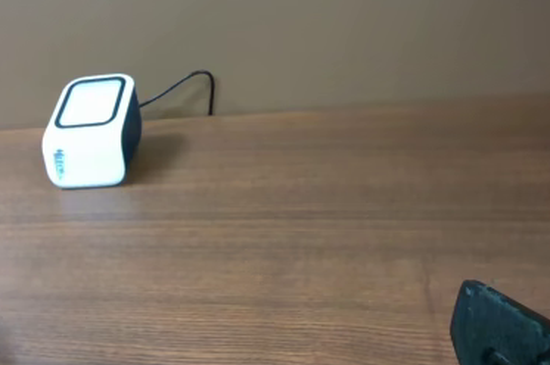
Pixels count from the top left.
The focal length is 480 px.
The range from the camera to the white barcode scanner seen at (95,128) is 50.4 cm.
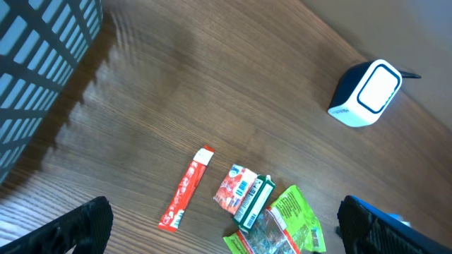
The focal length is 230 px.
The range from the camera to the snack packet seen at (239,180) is 37.0 cm.
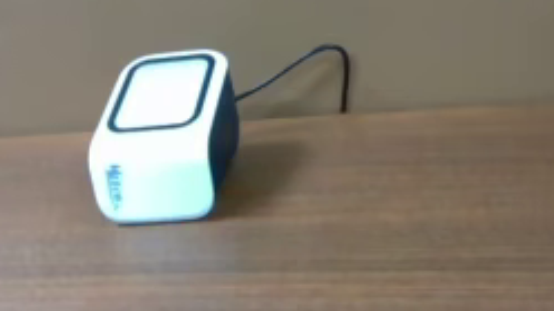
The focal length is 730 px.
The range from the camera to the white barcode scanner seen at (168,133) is 50.4 cm.
